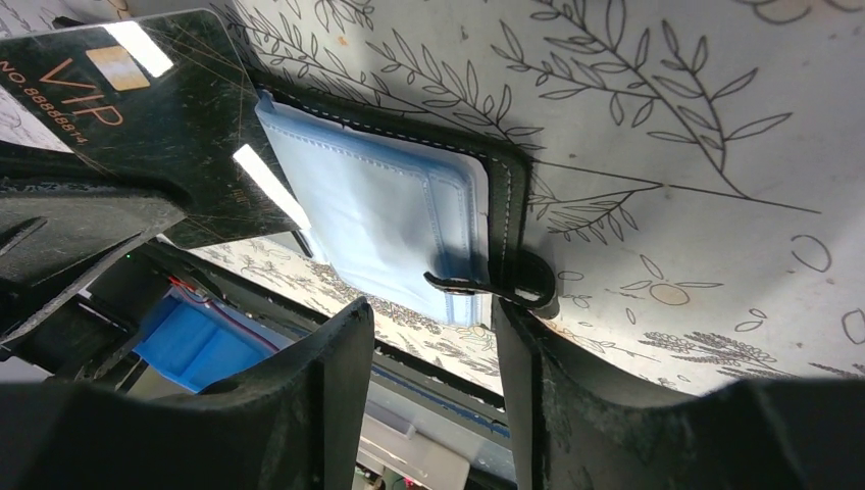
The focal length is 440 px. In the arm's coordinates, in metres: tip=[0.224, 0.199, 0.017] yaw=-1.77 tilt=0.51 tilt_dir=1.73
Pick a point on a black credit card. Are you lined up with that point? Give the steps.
Black credit card: at (153, 123)
Where the gripper would land: (441, 290)
Error right in the picture ~ -0.081 m
Error up in the picture ~ 0.054 m
Picture right, in the arm's axes = (cos(yaw), sin(yaw)) = (cos(-1.77), sin(-1.77)) = (-0.198, -0.980)
Picture up, in the arm's axes = (-sin(yaw), cos(yaw)) = (0.980, -0.198)
Move = error right * picture right + error up * picture up = -0.081 * (-0.198, -0.980) + 0.054 * (0.980, -0.198) = (0.069, 0.069) m
New position = tip + move = (0.224, 0.199) + (0.069, 0.069) = (0.293, 0.268) m
Length of the move = sqrt(0.069**2 + 0.069**2) = 0.098 m
Lined up (within 0.02 m)? 0.098 >= 0.02, so no
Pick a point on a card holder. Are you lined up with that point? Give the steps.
Card holder: at (507, 194)
Where the gripper would land: (441, 290)
Error right in the picture ~ 0.014 m
Error up in the picture ~ 0.056 m
Picture right, in the arm's axes = (cos(yaw), sin(yaw)) = (cos(-1.77), sin(-1.77)) = (-0.198, -0.980)
Picture up, in the arm's axes = (-sin(yaw), cos(yaw)) = (0.980, -0.198)
Move = error right * picture right + error up * picture up = 0.014 * (-0.198, -0.980) + 0.056 * (0.980, -0.198) = (0.052, -0.025) m
New position = tip + move = (0.224, 0.199) + (0.052, -0.025) = (0.276, 0.174) m
Length of the move = sqrt(0.052**2 + (-0.025)**2) = 0.058 m
Lined up (within 0.02 m)? 0.058 >= 0.02, so no
